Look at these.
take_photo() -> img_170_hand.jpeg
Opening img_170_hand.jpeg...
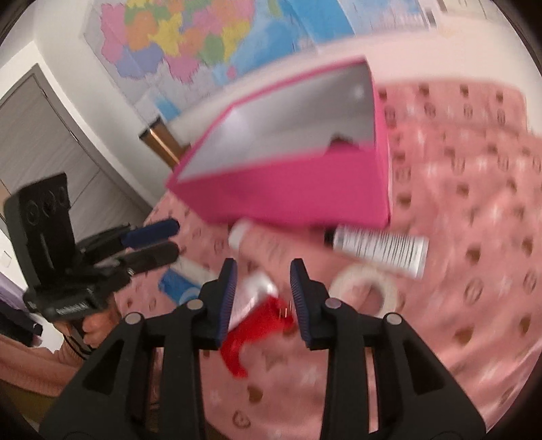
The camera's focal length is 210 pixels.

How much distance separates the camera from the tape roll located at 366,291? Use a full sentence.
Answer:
The camera is separated from the tape roll located at 366,291 by 156 mm.
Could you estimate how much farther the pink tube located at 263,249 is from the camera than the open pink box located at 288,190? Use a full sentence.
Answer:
The pink tube located at 263,249 is more remote from the camera than the open pink box located at 288,190 by 33 mm.
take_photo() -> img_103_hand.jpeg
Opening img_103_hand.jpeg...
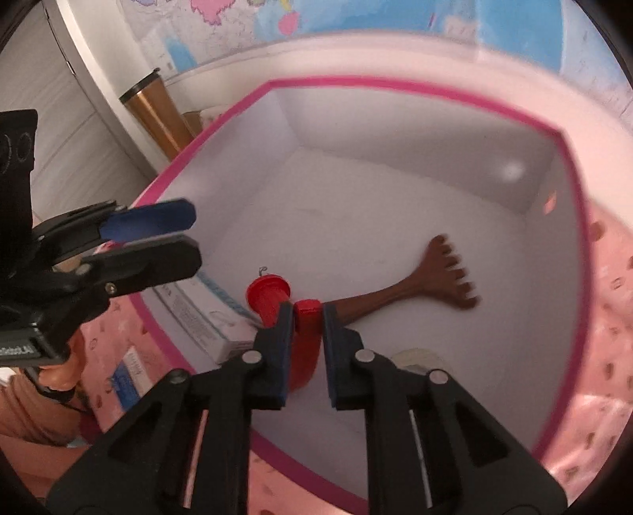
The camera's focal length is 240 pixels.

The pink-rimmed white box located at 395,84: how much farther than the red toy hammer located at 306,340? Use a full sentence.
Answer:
The depth of the pink-rimmed white box located at 395,84 exceeds that of the red toy hammer located at 306,340 by 33 mm.
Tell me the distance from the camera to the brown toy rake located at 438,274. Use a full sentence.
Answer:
From the lens, the brown toy rake located at 438,274 is about 161 mm away.
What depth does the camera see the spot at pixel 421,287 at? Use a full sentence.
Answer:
The camera sees the spot at pixel 421,287 at a depth of 162 mm.
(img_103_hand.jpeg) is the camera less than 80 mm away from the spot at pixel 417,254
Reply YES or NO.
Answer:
NO
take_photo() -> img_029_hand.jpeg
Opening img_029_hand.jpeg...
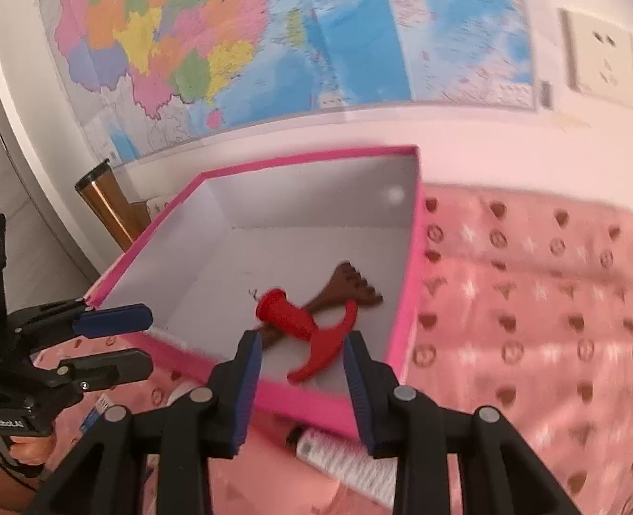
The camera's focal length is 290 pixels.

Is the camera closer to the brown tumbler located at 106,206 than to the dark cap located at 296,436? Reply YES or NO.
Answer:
NO
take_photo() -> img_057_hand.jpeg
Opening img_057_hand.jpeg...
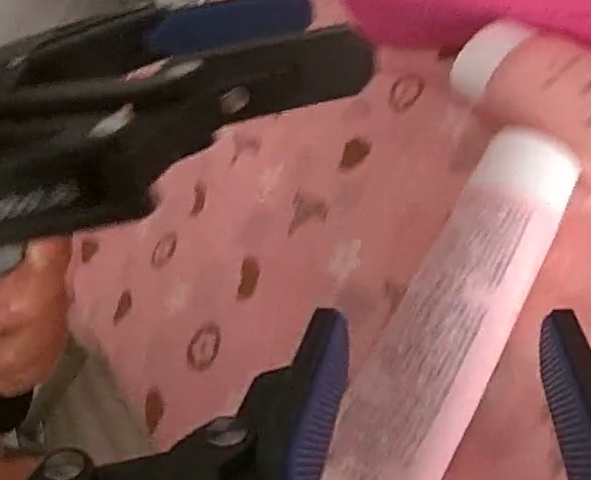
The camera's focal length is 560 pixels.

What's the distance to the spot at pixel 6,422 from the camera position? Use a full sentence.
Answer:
Measured from the camera, the spot at pixel 6,422 is 192 mm away.
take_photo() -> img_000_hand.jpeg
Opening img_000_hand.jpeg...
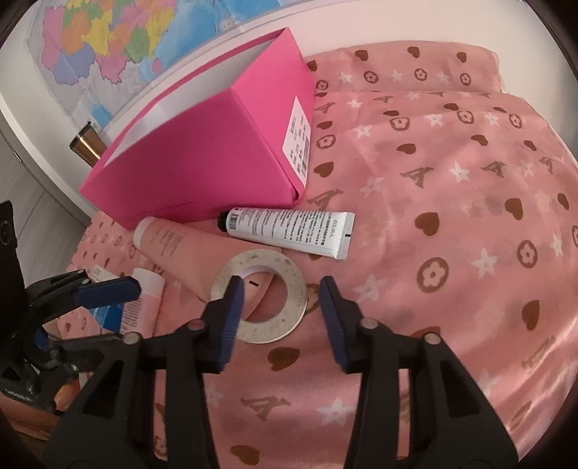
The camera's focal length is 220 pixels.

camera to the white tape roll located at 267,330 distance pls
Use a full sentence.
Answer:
Judging by eye, the white tape roll located at 267,330 is 116 mm from the camera.
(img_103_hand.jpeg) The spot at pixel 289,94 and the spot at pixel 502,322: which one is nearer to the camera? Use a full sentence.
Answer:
In the depth comparison of the spot at pixel 289,94 and the spot at pixel 502,322, the closer one is the spot at pixel 502,322.
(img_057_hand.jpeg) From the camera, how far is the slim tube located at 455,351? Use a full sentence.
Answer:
The slim tube located at 455,351 lies at roughly 151 mm from the camera.
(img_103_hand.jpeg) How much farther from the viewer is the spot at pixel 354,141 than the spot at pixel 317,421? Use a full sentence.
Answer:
The camera's distance to the spot at pixel 354,141 is greater than its distance to the spot at pixel 317,421 by 92 mm.
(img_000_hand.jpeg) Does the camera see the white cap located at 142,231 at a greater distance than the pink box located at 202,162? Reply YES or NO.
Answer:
YES
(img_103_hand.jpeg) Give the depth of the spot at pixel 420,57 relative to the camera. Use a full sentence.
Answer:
The z-distance from the camera to the spot at pixel 420,57 is 147 mm.
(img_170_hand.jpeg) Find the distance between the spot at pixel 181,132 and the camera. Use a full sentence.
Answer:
From the lens, the spot at pixel 181,132 is about 645 mm away.
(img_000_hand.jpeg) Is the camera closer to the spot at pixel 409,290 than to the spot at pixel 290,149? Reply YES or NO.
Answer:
YES
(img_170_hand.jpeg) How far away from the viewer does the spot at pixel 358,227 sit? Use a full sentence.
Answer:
The camera's distance to the spot at pixel 358,227 comes out to 191 mm.
